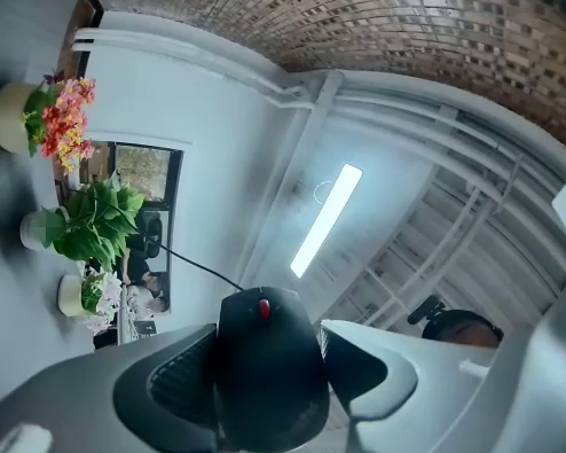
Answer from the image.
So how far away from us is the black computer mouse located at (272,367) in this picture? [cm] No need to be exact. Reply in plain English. It's about 8 cm away.
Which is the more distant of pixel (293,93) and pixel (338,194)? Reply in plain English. Pixel (293,93), by depth.
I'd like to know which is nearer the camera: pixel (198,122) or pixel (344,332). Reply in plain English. I'd say pixel (344,332).
